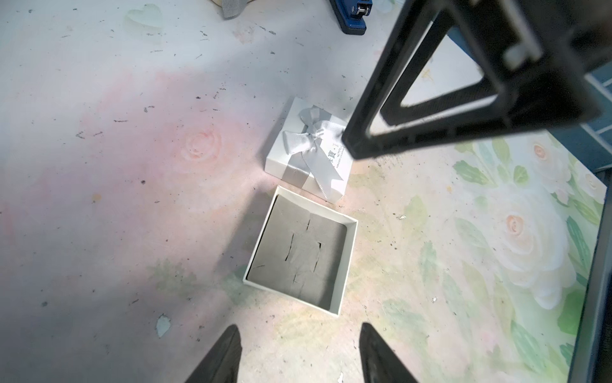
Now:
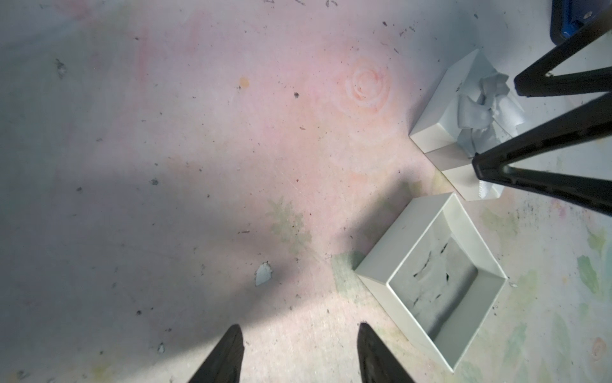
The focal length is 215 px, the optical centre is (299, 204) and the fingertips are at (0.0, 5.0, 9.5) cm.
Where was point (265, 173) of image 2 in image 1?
[136, 250]
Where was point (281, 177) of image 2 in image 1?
[152, 245]
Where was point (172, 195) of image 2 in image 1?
[62, 306]
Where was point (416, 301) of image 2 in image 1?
[294, 278]
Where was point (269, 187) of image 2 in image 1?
[144, 257]
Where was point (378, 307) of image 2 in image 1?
[280, 299]
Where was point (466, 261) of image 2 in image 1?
[333, 224]
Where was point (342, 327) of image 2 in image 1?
[253, 331]
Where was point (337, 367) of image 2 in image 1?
[262, 366]
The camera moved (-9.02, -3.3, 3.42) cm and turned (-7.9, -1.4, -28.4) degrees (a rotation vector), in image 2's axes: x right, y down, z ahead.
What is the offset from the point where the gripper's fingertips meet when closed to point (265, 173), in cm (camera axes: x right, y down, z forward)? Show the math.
In image 1: (136, 250)
Lens distortion: small
Without the rotation = (136, 250) rotated by (7.9, 1.4, 28.4) degrees = (148, 140)
Parallax in x = 148 - 265 = -117 px
Pixels from centre = 148 - 299 = -151 px
Depth = (focal length * move right - pixels from centre * move ahead) / parallax = (215 * (-9.02) - (-151) * 3.42) / (-117) = (-1939.3 - (-516.42)) / (-117) = -1422.88 / (-117) = 12.2 cm
Right of the camera = (x - centre x) * depth / focal length = (265 - 299) * 12.2 / 215 = -1.9 cm
Down from the camera = (y - centre y) * depth / focal length = (173 - 204) * 12.2 / 215 = -1.8 cm
From the fingertips = (right, down, depth) - fingertips = (-1.9, -1.8, 12.2) - (0.0, 5.0, 9.5) = (-1.9, -6.8, 2.7) cm
Between the fingers? no
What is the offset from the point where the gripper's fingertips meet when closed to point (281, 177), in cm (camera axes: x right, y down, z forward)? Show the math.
In image 1: (152, 245)
Lens distortion: small
Without the rotation = (152, 245) rotated by (7.9, 1.4, 28.4) degrees = (164, 143)
Parallax in x = 164 - 281 = -117 px
Pixels from centre = 164 - 299 = -135 px
Depth = (focal length * move right - pixels from centre * move ahead) / parallax = (215 * (-9.02) - (-135) * 3.42) / (-117) = (-1939.3 - (-461.7)) / (-117) = -1477.6 / (-117) = 12.6 cm
Right of the camera = (x - centre x) * depth / focal length = (281 - 299) * 12.6 / 215 = -1.1 cm
Down from the camera = (y - centre y) * depth / focal length = (177 - 204) * 12.6 / 215 = -1.6 cm
From the fingertips = (right, down, depth) - fingertips = (-1.1, -1.6, 12.6) - (0.0, 5.0, 9.5) = (-1.1, -6.6, 3.1) cm
Between the fingers? no
